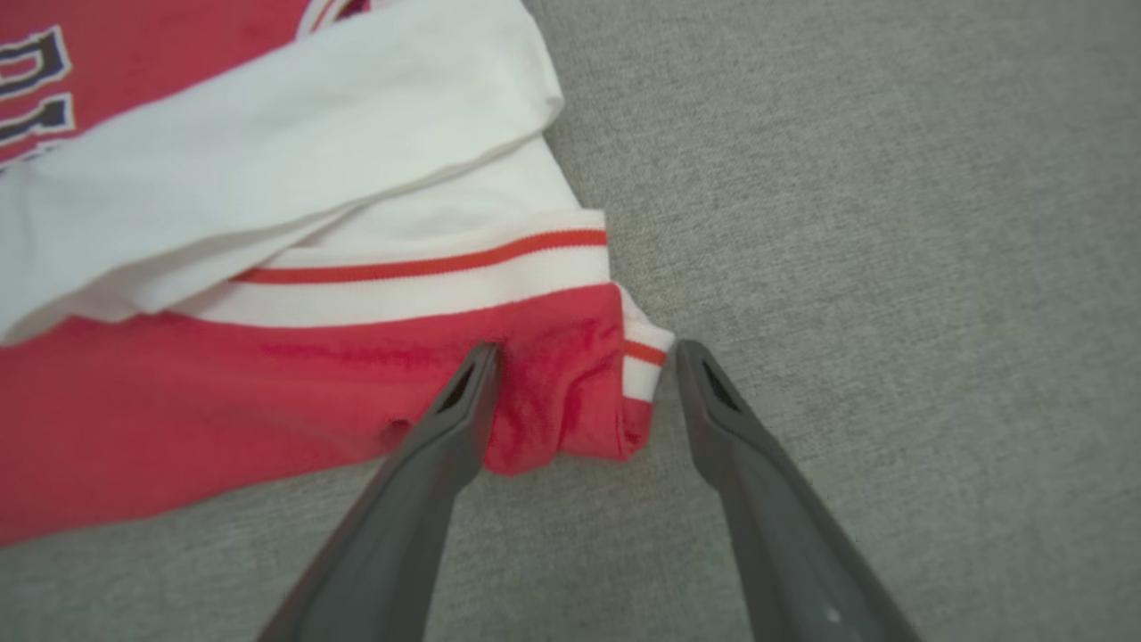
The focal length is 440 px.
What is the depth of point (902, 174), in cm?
11.5
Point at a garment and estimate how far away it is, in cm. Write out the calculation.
Position in the image: (283, 288)
Edge pixels: (283, 48), (339, 464)
Apparent size = √((339 − 283)² + (464 − 48)²) = 420 px
Real size ≈ 9.5 cm
Distance = focal length × real size ÷ apparent size = 440 × 9.5 ÷ 420 = 10.0 cm
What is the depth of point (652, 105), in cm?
12.0
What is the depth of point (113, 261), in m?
0.085
